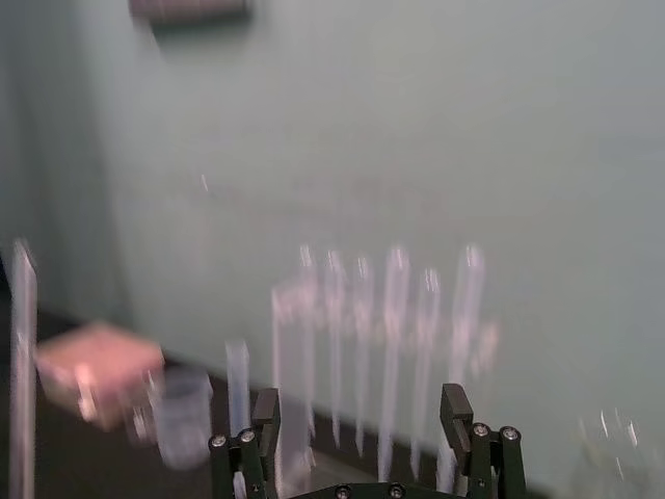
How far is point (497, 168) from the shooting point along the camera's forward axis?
55.4cm

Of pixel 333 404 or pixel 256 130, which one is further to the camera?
pixel 333 404

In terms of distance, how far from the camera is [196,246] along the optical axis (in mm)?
873

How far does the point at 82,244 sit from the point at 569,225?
44.33 inches

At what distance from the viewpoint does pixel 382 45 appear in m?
0.579

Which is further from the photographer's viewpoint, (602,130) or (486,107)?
(486,107)

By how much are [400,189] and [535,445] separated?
0.450 meters

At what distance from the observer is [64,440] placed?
1.359 ft

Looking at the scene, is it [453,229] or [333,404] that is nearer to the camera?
[453,229]

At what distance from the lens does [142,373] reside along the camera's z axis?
460mm

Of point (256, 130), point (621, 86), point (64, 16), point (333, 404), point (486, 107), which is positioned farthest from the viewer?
point (64, 16)

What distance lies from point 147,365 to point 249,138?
0.432m

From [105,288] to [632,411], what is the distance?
3.816 feet

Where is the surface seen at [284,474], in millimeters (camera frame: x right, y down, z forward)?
(-46, 191, 356)

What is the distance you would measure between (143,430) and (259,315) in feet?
1.405

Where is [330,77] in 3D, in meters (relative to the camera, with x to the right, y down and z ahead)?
(-0.009, -0.275, 0.628)

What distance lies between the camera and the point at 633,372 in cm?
54.1

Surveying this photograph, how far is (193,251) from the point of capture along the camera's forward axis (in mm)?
880

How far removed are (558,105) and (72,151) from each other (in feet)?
3.422

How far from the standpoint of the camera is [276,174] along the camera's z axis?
0.726m

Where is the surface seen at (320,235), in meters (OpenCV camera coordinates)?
(-0.028, -0.036, 0.718)

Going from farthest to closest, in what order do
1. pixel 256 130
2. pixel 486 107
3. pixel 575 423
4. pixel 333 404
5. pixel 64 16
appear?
pixel 64 16 → pixel 333 404 → pixel 256 130 → pixel 575 423 → pixel 486 107

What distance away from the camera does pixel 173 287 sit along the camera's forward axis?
950mm
